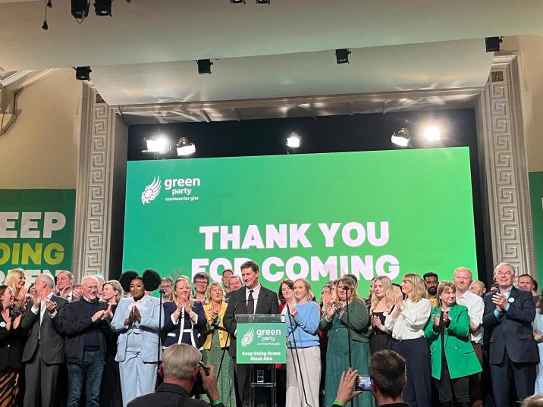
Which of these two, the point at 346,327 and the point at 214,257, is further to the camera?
the point at 214,257

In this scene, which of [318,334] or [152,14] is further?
[152,14]

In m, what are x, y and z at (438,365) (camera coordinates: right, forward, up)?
(1.33, 5.08, -1.29)

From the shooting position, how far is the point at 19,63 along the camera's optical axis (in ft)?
24.9

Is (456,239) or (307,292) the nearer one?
(307,292)

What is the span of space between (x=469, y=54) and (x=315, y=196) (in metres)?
2.72

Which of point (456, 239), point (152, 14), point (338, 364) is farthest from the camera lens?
point (456, 239)

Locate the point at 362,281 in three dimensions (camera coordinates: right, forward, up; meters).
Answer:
(1.22, 8.54, -1.04)

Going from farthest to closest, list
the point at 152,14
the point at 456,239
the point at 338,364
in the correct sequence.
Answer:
1. the point at 456,239
2. the point at 152,14
3. the point at 338,364

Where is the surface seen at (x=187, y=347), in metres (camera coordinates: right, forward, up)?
(-0.35, 2.64, -0.60)

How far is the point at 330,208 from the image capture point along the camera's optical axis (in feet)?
28.9

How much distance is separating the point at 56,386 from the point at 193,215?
3.92 m

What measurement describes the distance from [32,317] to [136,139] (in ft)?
15.9

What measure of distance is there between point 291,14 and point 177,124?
3.52m

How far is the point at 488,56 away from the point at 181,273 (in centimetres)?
491

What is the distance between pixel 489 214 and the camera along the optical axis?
28.5 feet

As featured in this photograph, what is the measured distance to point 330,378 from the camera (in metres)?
5.32

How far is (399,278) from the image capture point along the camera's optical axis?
8.47 m

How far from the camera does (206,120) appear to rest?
9.72 metres

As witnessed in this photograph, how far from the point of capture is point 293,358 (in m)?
5.25

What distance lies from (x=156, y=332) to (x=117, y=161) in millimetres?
4576

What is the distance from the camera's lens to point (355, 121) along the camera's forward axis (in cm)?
941

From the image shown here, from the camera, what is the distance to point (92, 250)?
904 centimetres
